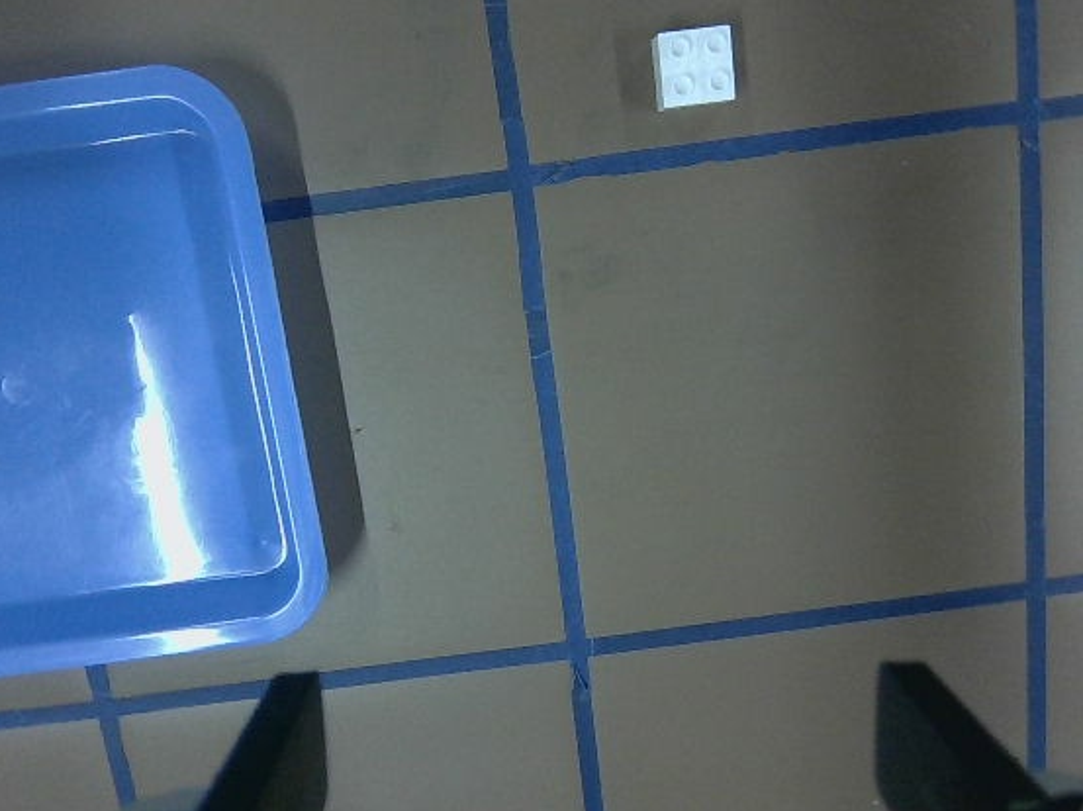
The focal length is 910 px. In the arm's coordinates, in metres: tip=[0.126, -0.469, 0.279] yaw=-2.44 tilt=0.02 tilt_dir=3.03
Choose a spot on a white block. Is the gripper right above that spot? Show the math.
White block: pixel (694, 75)
Where the gripper would land: (544, 405)
Gap right in the image: about 0.067 m
Gap up in the image: about 0.149 m
Image right, in the arm's axes = (cos(yaw), sin(yaw)) = (cos(-2.44), sin(-2.44)) = (-0.764, -0.645)
Image up, in the arm's axes = (-sin(yaw), cos(yaw)) = (0.645, -0.764)
Move = gap right * image right + gap up * image up = 0.067 * (-0.764, -0.645) + 0.149 * (0.645, -0.764) = (0.045, -0.157) m
New position = tip + move = (0.126, -0.469) + (0.045, -0.157) = (0.171, -0.626) m
Length of the move = sqrt(0.045^2 + (-0.157)^2) = 0.163 m
Lined up (within 0.02 m)? 0.163 >= 0.02, so no
